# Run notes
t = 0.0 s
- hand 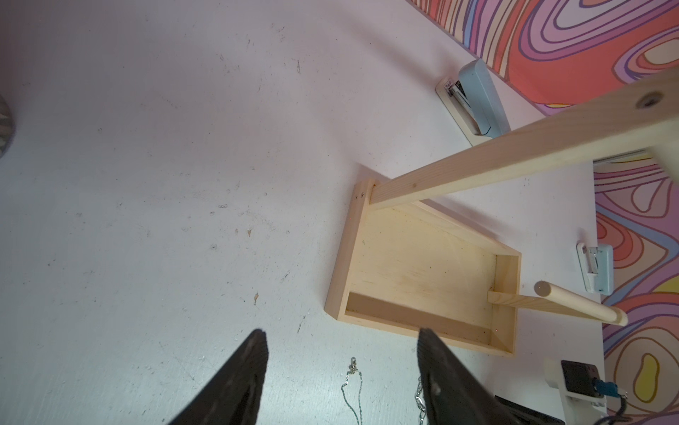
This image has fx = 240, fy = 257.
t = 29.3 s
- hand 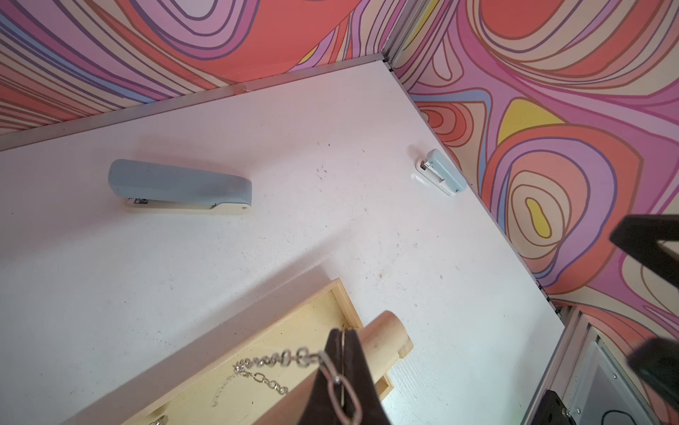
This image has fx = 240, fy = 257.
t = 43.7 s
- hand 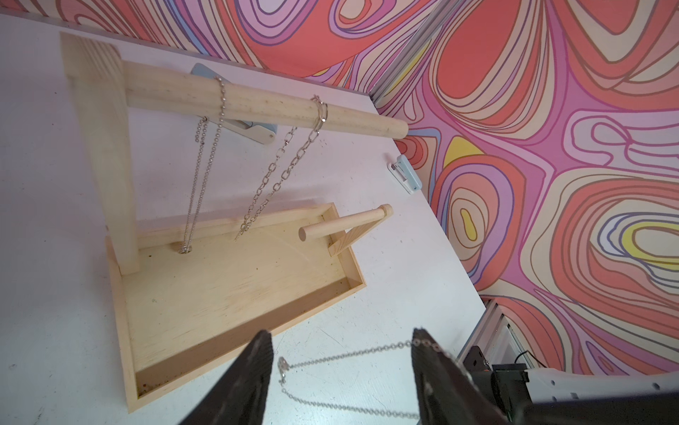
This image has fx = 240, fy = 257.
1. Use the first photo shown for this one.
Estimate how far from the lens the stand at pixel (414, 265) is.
About 33.4 cm.
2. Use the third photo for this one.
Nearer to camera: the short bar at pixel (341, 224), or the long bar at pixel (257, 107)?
The long bar.
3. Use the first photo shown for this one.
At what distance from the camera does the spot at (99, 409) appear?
About 18.3 cm.
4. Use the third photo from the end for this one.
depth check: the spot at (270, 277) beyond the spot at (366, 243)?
No.
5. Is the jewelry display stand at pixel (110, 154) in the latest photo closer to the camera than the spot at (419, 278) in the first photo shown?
Yes.
